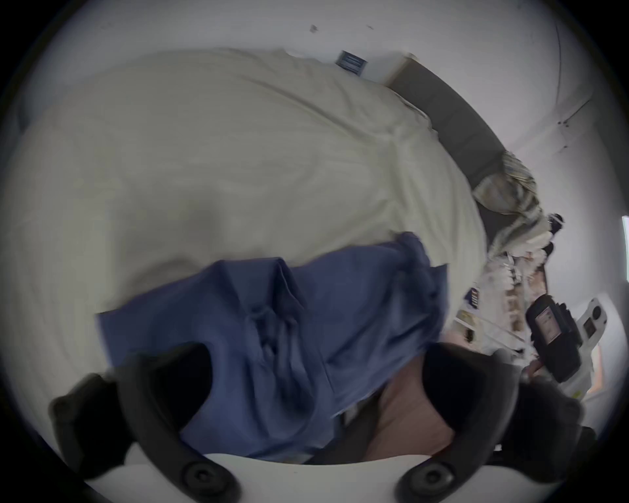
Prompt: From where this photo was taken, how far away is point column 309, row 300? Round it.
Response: About 19 cm from the camera.

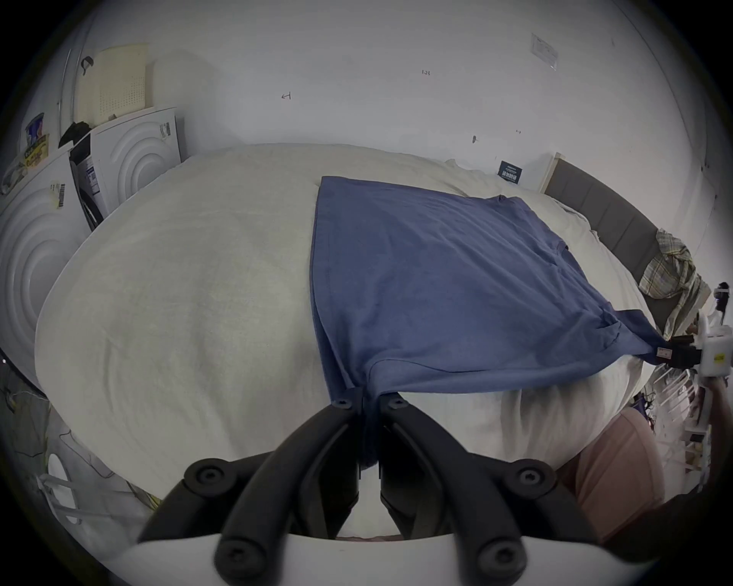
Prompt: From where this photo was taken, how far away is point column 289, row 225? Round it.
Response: About 31 cm from the camera.

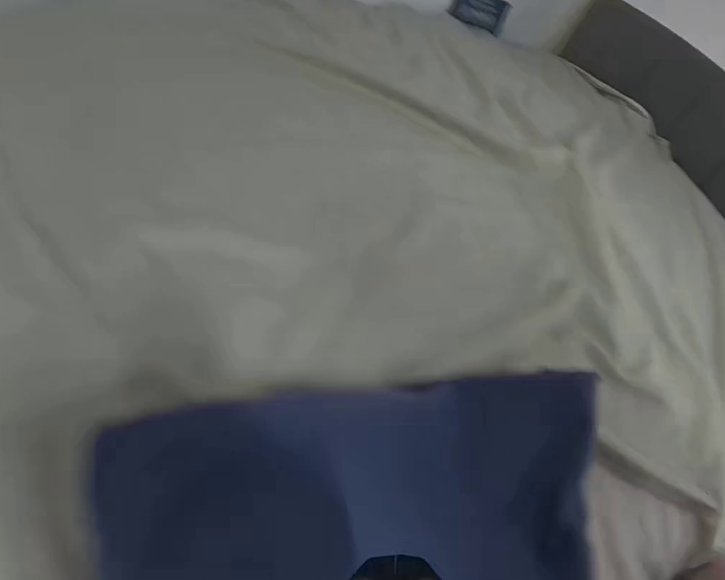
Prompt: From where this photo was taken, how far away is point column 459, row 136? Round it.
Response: About 42 cm from the camera.

